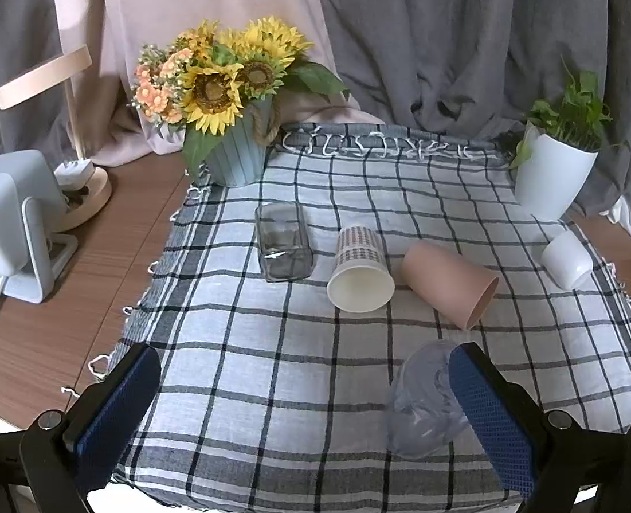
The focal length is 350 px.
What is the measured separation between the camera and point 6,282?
1.325 feet

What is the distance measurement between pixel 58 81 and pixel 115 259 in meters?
0.299

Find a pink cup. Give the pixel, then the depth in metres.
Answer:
(449,281), 0.365 metres

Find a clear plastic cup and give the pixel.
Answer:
(423,402)

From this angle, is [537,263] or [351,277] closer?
[351,277]

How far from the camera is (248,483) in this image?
0.266m

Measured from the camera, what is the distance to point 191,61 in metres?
0.377

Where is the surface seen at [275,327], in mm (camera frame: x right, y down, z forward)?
(-44, 80, 391)

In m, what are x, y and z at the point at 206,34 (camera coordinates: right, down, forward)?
(-0.154, -0.317, 0.413)

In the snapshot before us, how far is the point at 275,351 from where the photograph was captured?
37.0 cm

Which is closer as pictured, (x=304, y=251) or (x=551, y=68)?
(x=304, y=251)

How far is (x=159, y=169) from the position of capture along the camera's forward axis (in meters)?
0.653

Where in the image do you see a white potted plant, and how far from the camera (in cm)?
(557,161), 45.0 cm

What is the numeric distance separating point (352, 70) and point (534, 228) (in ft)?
1.494

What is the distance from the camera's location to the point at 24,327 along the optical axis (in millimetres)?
368

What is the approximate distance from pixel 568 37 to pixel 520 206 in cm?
33.5

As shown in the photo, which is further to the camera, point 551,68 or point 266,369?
point 551,68

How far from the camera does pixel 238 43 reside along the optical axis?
0.410 metres

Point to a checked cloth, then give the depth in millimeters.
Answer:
(251,373), 350 millimeters

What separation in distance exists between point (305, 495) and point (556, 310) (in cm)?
39.0

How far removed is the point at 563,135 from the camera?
464 mm

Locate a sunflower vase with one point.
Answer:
[234, 115]

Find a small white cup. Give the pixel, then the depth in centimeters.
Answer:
(566, 258), 39.8 centimeters
